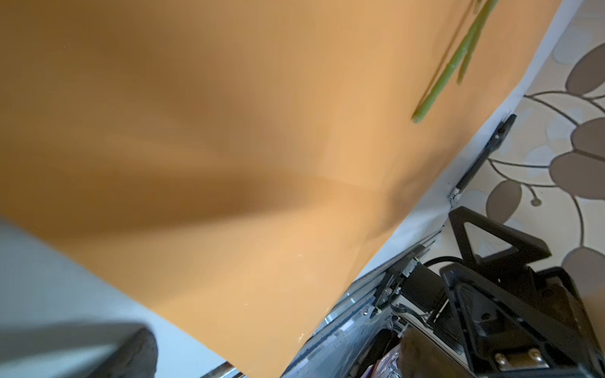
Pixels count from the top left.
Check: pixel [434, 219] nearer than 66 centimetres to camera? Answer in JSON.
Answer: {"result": true}
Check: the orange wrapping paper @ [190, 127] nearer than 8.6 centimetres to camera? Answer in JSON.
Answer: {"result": true}
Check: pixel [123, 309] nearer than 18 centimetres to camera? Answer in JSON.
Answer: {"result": true}
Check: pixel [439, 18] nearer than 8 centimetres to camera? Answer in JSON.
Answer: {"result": false}
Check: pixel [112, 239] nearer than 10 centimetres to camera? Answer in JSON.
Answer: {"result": true}
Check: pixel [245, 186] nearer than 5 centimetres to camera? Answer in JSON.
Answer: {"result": false}
